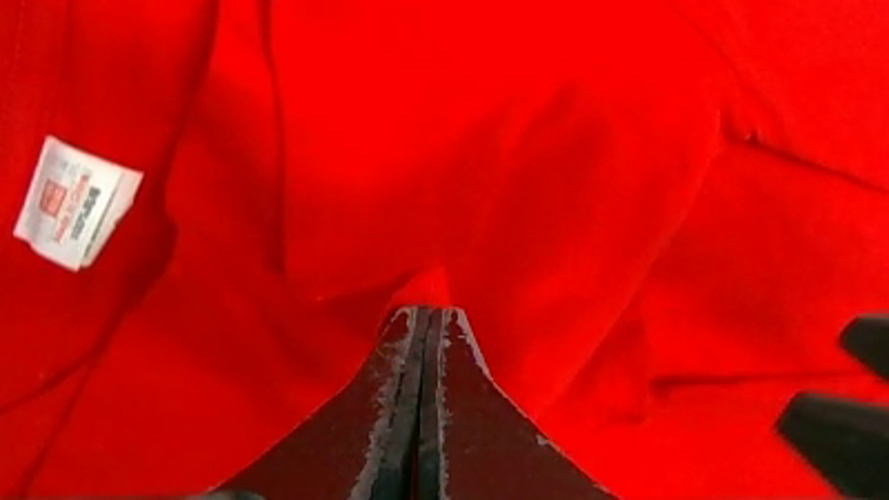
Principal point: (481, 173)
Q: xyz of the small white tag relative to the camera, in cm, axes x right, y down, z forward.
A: -9.5, 0.7, 20.4
